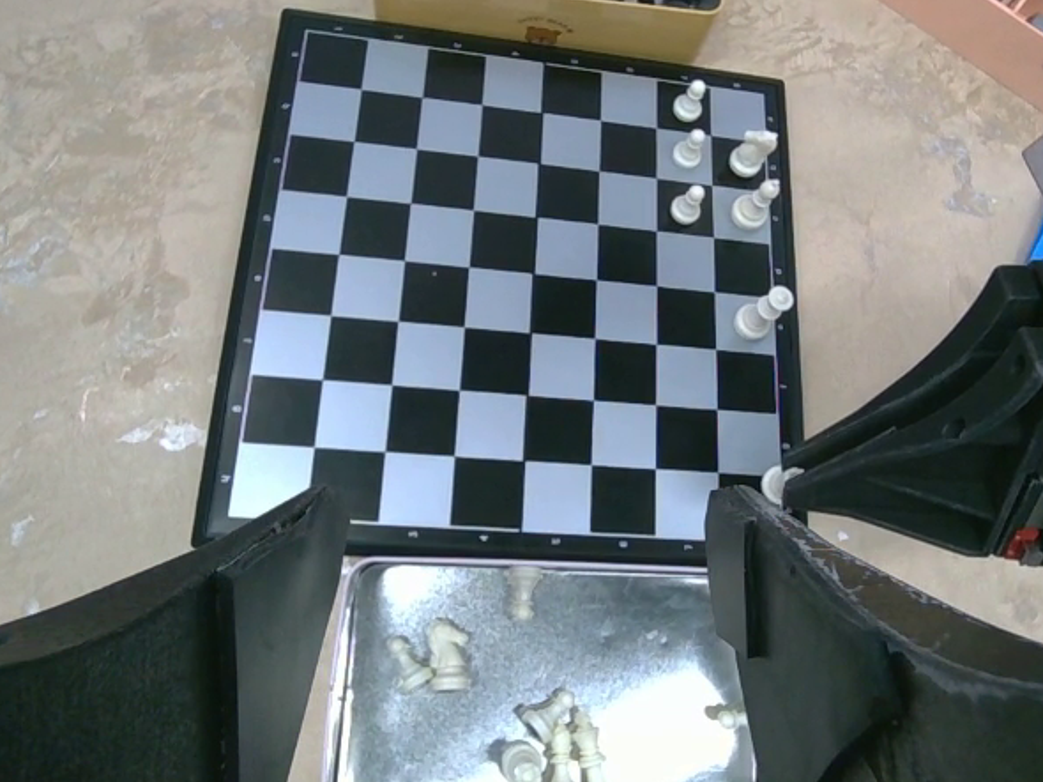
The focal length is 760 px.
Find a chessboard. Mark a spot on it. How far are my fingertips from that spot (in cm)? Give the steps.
Where the fingertips would meet: pixel (535, 504), depth ~ 14.8 cm
Chessboard: pixel (494, 372), depth ~ 36.7 cm
Forward = object depth - fingertip depth = 36.7 - 14.8 = 21.9 cm
Right of the fingertips ~ -3.1 cm
Down from the fingertips ~ -2.6 cm
Straight-line distance = sqrt(forward**2 + right**2 + down**2) = sqrt(21.9**2 + (-3.1)**2 + (-2.6)**2) = 22.3 cm
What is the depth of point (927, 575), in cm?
39.5
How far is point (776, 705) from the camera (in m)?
0.108
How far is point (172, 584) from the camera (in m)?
0.092
